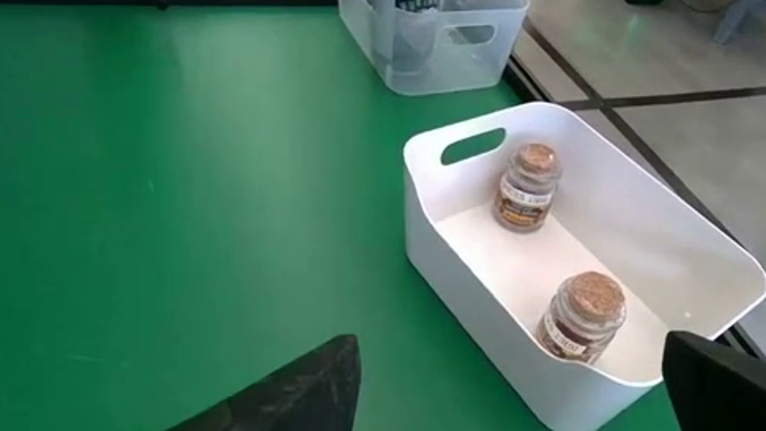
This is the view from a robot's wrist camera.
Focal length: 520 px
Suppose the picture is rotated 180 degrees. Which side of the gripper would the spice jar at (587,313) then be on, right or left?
left
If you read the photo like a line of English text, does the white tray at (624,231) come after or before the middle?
after
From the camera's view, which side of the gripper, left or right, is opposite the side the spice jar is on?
left
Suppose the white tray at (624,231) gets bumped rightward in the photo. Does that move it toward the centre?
no
